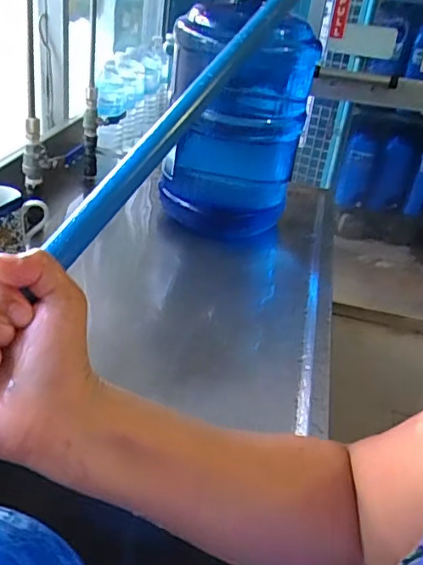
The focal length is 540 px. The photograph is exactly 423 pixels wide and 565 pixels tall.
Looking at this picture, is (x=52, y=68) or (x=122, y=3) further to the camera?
(x=122, y=3)

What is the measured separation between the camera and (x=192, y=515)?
1.016ft

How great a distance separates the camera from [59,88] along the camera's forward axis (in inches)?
47.48

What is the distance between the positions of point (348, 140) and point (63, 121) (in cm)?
181.8

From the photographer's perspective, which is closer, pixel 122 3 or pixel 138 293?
pixel 138 293

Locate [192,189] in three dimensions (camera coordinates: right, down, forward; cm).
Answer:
(-4.1, -19.6, 113.1)

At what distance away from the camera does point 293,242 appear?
1038 mm

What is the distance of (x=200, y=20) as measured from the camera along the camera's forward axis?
864mm

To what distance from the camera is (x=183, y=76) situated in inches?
35.24

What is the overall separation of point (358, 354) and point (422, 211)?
0.92m

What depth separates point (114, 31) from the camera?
1.43 m

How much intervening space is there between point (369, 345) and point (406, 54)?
49.70 inches

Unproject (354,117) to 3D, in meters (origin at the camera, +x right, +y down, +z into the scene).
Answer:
(0.681, -0.783, 2.565)

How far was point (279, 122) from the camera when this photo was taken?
3.261 ft

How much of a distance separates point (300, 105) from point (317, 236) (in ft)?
0.83

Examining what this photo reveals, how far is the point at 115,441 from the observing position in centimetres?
29.0

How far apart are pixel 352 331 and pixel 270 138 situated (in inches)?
55.92

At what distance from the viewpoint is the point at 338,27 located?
1.74 m

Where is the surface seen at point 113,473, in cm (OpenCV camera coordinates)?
(-5.2, 10.1, 28.9)

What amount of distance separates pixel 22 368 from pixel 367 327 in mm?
2103

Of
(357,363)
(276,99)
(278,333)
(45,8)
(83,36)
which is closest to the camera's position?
(278,333)

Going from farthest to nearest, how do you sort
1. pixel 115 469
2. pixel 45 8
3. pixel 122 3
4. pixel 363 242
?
1. pixel 363 242
2. pixel 122 3
3. pixel 45 8
4. pixel 115 469

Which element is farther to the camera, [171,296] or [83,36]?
[83,36]
